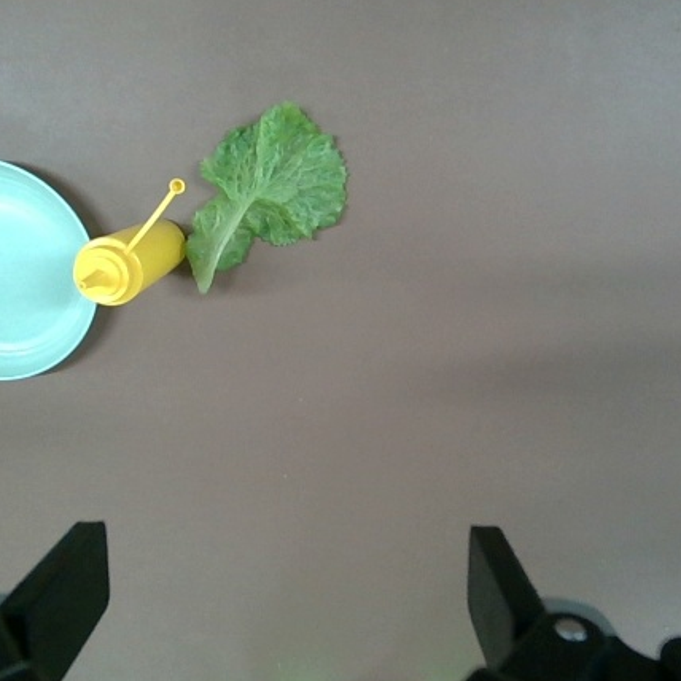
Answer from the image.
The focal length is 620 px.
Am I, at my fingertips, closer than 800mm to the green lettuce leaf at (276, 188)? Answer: yep
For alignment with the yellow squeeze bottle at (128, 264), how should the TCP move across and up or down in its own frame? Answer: 127mm left / 64mm up
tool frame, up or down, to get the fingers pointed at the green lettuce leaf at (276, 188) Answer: up
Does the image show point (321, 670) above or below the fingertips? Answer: below
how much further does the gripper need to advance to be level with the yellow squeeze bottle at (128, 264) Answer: 263mm
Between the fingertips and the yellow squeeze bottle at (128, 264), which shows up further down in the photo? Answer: the fingertips
